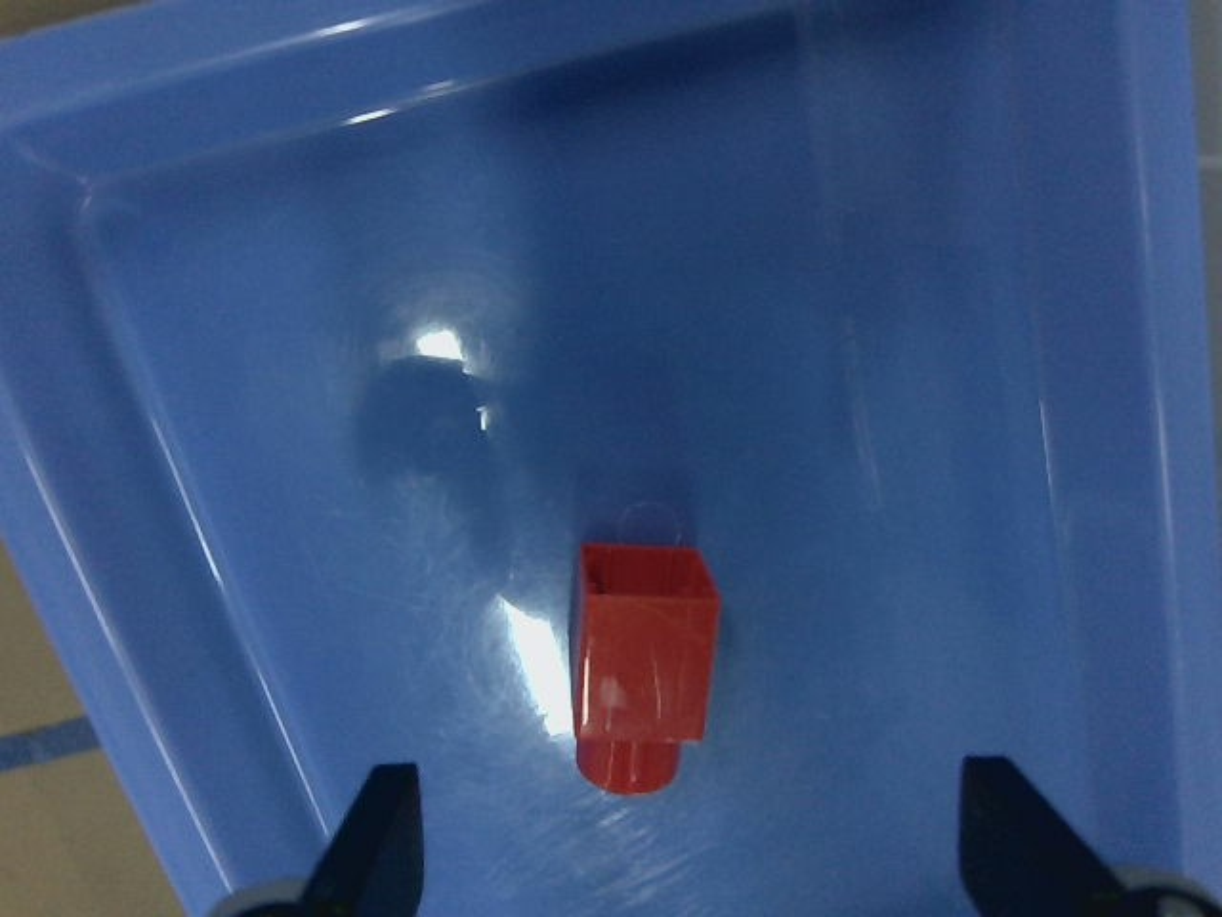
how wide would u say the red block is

About 3.3 cm.

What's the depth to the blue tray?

About 20.5 cm.

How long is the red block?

About 6.2 cm.

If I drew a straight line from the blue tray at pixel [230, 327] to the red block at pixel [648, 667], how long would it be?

About 12.5 cm.

